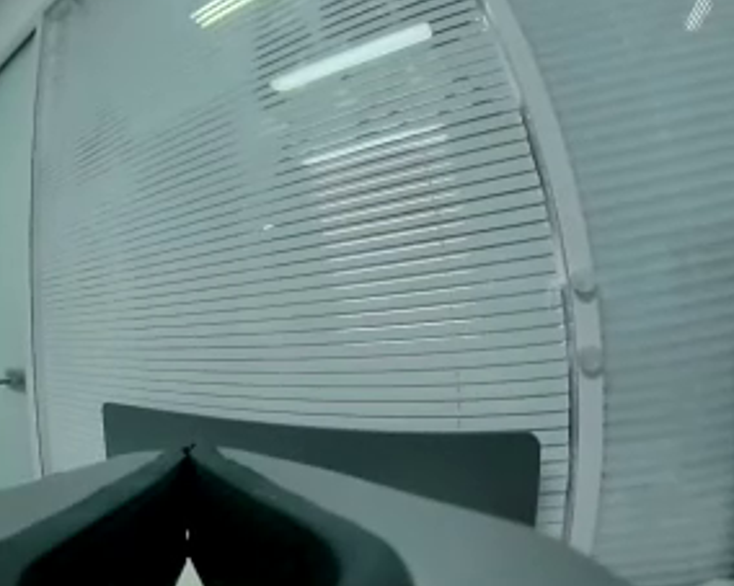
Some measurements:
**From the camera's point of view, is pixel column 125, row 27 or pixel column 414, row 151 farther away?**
pixel column 125, row 27

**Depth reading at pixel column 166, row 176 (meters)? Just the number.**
0.703

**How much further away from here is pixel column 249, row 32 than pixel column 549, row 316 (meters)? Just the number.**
0.113

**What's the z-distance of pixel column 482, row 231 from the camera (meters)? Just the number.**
0.562

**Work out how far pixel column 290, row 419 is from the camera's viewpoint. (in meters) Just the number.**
0.625

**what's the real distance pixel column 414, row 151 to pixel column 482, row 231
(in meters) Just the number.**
0.149

